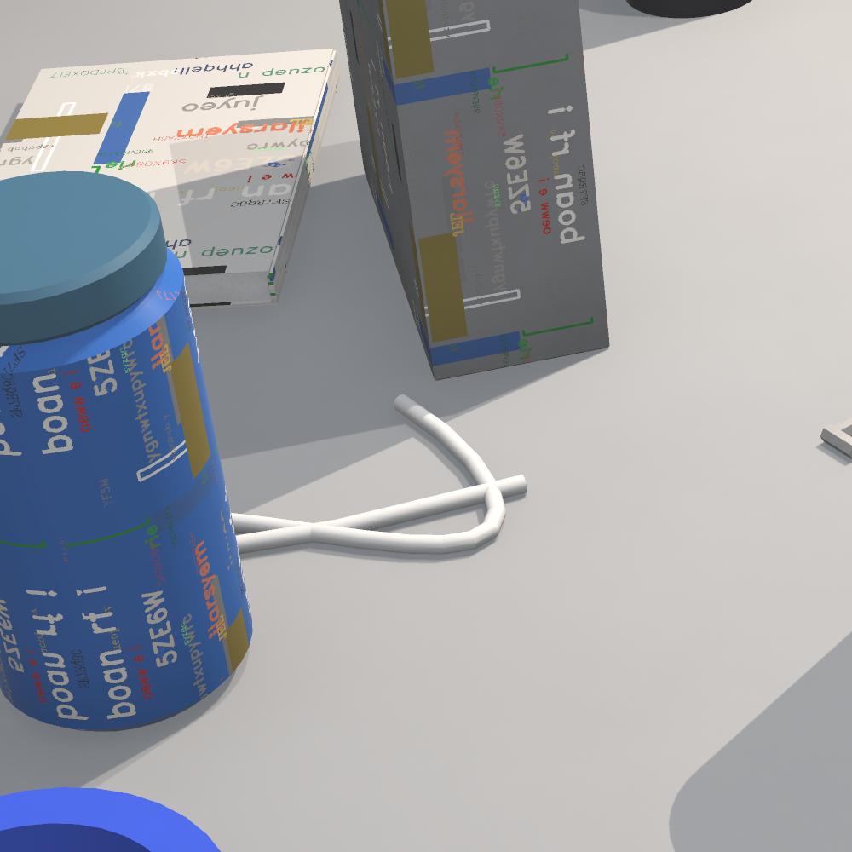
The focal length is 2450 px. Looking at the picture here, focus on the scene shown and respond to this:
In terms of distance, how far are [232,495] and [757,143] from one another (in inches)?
10.86

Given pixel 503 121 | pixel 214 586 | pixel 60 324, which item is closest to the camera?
pixel 60 324

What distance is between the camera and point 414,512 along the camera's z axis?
0.746m

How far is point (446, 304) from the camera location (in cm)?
80.0

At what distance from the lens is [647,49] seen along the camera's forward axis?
1011mm

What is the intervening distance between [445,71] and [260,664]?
0.635 feet

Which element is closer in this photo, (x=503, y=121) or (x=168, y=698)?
(x=168, y=698)

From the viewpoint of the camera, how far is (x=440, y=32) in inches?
29.48

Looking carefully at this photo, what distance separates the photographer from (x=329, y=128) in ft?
3.230

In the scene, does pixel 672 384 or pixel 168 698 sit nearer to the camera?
pixel 168 698

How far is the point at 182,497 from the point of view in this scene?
650mm

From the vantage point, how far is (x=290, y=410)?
0.811 metres

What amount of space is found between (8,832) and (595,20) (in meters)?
0.560

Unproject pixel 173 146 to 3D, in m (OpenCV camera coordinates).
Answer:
(-0.098, -0.109, 0.955)

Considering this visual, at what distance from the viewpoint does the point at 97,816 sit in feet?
1.902

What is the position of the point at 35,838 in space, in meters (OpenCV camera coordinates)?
(-0.093, 0.098, 0.582)

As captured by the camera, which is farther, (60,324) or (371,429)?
(371,429)

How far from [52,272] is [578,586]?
7.52 inches

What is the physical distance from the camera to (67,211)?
63.7cm

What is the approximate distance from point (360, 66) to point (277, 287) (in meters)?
0.083

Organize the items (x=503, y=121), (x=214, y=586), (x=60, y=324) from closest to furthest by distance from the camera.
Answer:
(x=60, y=324) < (x=214, y=586) < (x=503, y=121)

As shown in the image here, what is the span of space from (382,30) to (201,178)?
0.189m

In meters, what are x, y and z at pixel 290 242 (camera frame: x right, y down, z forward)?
(-0.050, -0.067, 0.900)
